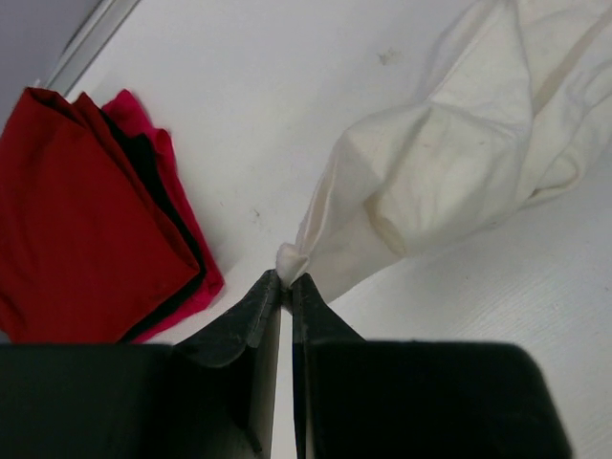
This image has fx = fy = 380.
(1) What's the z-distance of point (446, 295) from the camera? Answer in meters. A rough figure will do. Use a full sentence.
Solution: The range from the camera to point (446, 295) is 0.33 meters.
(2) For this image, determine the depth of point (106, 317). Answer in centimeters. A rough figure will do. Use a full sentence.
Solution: The estimated depth of point (106, 317) from the camera is 35 centimeters.
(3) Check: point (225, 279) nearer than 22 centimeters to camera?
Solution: No
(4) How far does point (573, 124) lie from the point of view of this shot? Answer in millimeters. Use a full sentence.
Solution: The z-distance from the camera to point (573, 124) is 249 millimeters.
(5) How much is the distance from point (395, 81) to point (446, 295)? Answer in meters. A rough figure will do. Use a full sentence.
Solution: The distance separating point (395, 81) and point (446, 295) is roughly 0.20 meters.
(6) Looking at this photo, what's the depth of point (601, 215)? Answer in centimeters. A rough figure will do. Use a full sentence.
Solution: The range from the camera to point (601, 215) is 29 centimeters.
